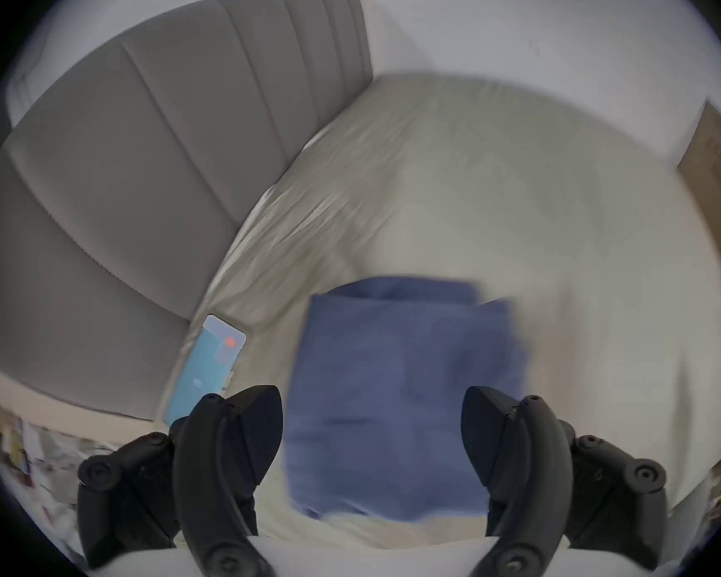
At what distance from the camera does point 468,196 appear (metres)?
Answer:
Depth: 0.287 m.
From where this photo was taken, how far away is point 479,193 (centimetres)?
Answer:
I'd estimate 28.7 cm.
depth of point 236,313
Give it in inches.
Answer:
Depth: 10.4 in.
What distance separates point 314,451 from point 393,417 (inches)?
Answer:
About 3.1 in.
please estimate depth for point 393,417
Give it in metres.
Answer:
0.187 m, roughly.
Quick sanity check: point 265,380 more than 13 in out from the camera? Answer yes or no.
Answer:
No
